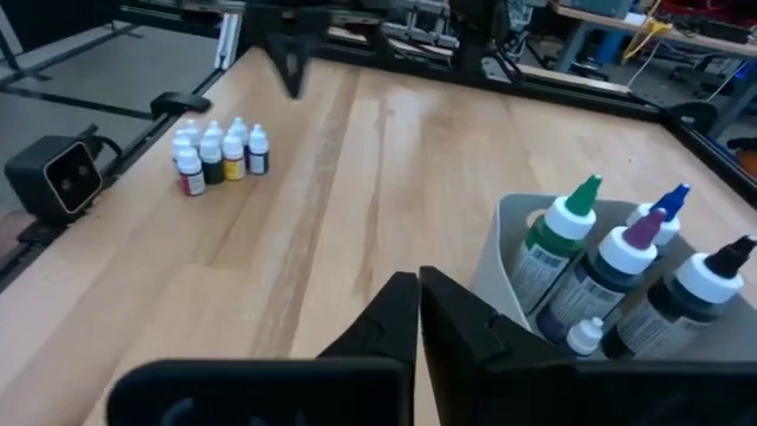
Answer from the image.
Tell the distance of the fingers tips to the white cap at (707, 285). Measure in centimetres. 20.4 cm
